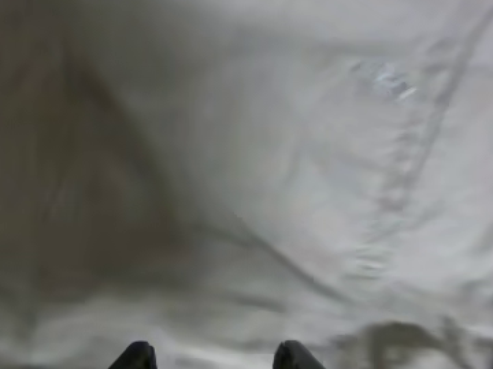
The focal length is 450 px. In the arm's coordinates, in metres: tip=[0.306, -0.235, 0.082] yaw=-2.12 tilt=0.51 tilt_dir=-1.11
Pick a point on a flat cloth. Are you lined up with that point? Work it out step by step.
Flat cloth: pixel (255, 166)
Spot straight below the gripper: (152, 285)
Gap right in the picture ≈ 0.041 m
Gap up in the picture ≈ 0.048 m
Picture right, in the arm's axes = (cos(yaw), sin(yaw)) = (cos(-2.12), sin(-2.12)) = (-0.522, -0.853)
Picture up, in the arm's axes = (-sin(yaw), cos(yaw)) = (0.853, -0.522)
Move = gap right × picture right + gap up × picture up = 0.041 × (-0.522, -0.853) + 0.048 × (0.853, -0.522) = (0.020, -0.060) m
Target = tip + move = (0.306, -0.235) + (0.020, -0.060) = (0.326, -0.295) m
Distance to move = √(0.020² + (-0.060)²) = 0.063 m
Lined up (within 0.02 m)? 0.063 ≥ 0.02, so no
